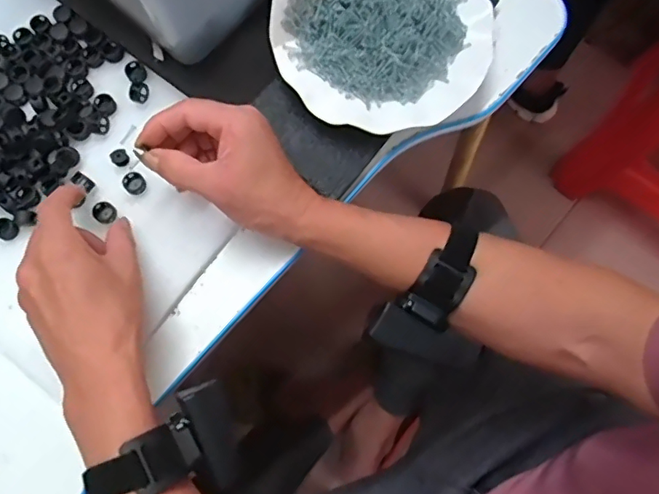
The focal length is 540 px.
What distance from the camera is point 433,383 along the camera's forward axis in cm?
67.3

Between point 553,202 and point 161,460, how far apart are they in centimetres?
104.1

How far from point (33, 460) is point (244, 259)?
218 mm

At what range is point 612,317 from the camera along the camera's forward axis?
1.168 feet

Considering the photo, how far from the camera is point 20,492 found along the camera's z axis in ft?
1.318

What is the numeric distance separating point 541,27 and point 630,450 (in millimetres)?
367

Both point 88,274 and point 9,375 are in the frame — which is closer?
point 88,274

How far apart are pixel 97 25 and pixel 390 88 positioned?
26.6 centimetres

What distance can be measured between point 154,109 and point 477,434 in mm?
435

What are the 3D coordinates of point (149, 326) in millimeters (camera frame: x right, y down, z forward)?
(-141, 62, 422)

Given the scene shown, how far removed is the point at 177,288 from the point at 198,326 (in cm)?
3.5

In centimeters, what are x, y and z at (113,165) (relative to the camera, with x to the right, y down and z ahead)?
(-17.8, -6.8, 44.5)

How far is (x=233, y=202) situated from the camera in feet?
1.235

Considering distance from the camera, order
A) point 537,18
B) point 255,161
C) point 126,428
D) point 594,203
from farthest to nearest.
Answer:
point 594,203 > point 537,18 > point 255,161 > point 126,428

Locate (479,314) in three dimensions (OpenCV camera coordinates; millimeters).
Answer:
(111, 50, 397)

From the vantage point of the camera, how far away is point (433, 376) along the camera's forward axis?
2.238ft

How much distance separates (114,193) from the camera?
1.446 ft

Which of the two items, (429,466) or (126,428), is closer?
(126,428)

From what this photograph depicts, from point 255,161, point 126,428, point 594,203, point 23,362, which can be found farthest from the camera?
point 594,203

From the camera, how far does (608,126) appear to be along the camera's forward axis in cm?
110.6

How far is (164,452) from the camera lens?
0.339 m

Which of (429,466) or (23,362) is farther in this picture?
(429,466)

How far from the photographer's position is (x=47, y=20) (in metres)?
0.475
